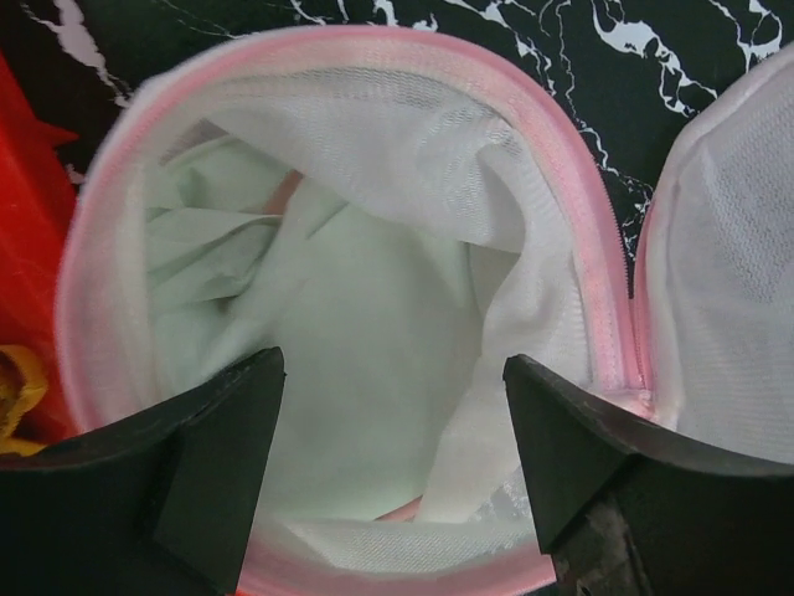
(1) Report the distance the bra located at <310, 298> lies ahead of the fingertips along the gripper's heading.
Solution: approx. 28 mm
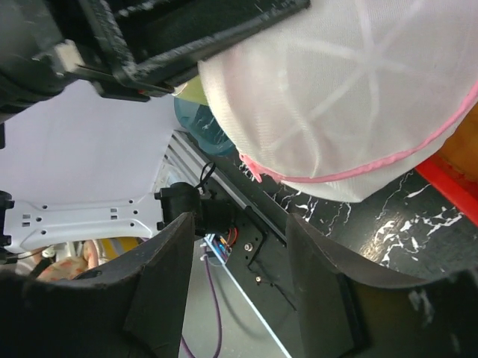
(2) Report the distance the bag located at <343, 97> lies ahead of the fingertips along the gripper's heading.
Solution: approx. 46 mm
